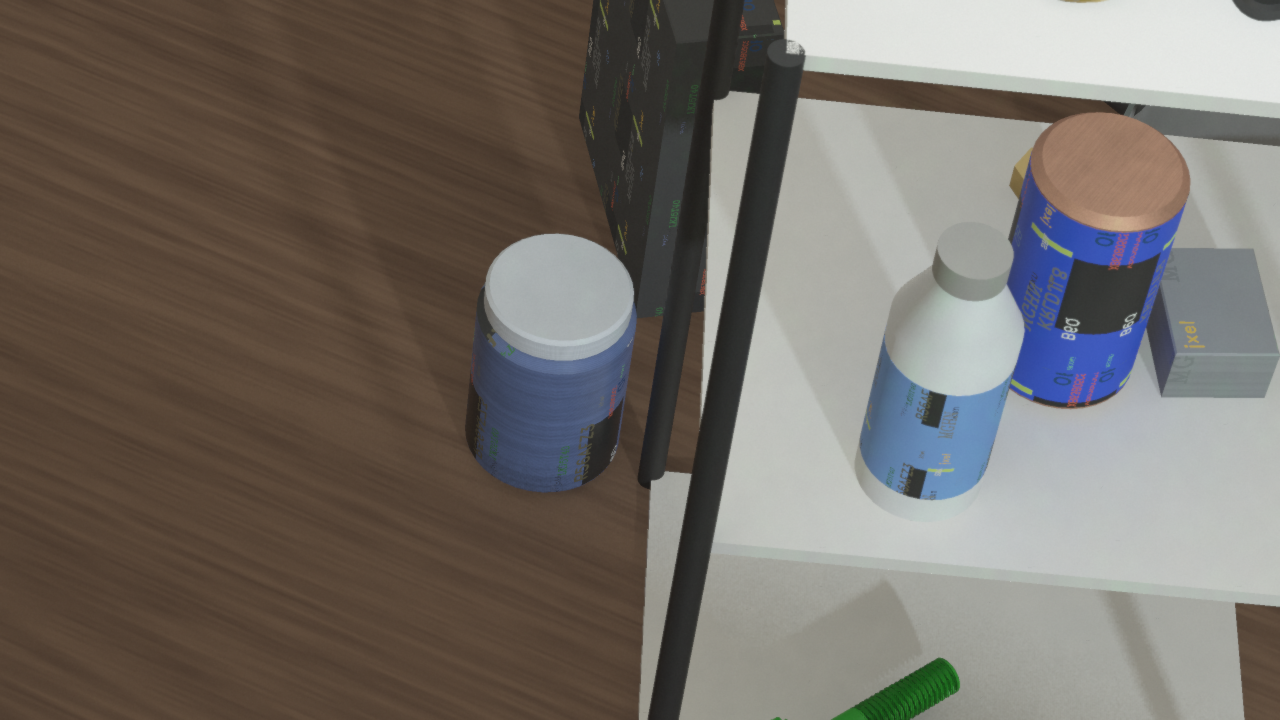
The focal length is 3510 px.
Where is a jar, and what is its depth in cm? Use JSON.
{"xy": [550, 363], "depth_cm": 173.2}
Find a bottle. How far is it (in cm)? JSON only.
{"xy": [942, 379], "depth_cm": 138.5}
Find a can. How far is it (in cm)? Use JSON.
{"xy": [1091, 253], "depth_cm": 142.1}
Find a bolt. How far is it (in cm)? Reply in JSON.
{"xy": [907, 694], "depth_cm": 170.5}
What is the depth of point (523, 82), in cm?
200.1
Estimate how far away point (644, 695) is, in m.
1.73
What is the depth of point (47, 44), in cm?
198.3
